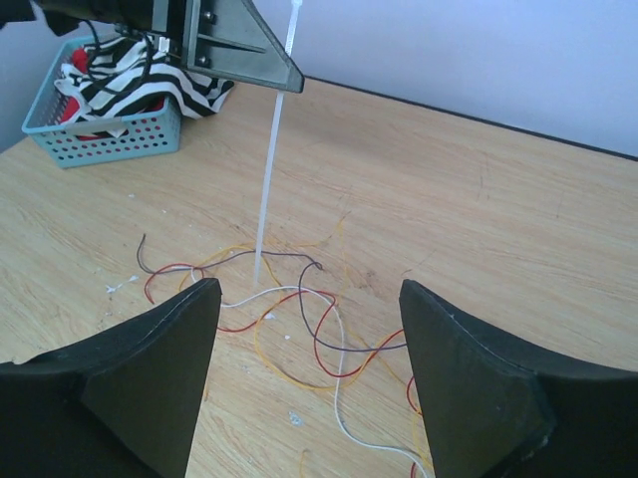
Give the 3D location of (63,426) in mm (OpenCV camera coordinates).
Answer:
(-41, 29, 61)

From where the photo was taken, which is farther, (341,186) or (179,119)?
(179,119)

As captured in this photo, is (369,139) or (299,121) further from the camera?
(299,121)

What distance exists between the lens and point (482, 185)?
54.9 centimetres

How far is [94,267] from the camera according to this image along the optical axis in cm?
50.2

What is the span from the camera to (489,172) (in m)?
0.563

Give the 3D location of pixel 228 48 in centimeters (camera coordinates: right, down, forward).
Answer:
(-6.7, -14.0, 28.1)

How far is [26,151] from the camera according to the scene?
0.668m

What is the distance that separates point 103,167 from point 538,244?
651 mm

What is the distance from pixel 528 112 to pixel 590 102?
8.4cm

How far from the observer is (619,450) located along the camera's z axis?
0.045 metres

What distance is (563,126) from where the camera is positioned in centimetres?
61.9

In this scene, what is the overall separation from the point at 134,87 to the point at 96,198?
18.0cm

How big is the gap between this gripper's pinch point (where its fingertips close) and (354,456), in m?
0.272

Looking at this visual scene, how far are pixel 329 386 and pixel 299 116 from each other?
0.466 metres

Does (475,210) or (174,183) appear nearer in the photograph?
(475,210)

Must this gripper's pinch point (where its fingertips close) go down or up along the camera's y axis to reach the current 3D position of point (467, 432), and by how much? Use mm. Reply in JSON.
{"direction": "down", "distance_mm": 23}

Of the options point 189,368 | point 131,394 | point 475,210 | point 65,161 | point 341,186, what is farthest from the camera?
point 65,161

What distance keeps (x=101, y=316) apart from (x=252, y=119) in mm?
399

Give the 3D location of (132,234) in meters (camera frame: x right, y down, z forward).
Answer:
(-0.259, -0.010, 0.534)

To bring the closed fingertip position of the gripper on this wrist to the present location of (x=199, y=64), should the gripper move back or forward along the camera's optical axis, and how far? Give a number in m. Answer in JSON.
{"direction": "forward", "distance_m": 0.133}

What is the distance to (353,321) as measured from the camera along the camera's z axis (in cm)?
43.5

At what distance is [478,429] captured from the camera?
0.253 ft

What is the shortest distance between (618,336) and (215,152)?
23.00 inches

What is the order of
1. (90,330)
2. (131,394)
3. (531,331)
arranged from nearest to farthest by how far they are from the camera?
(131,394)
(531,331)
(90,330)

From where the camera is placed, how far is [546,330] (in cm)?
41.3

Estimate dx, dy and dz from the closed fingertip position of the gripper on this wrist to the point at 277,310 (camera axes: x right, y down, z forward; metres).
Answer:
(-0.044, 0.061, 0.299)
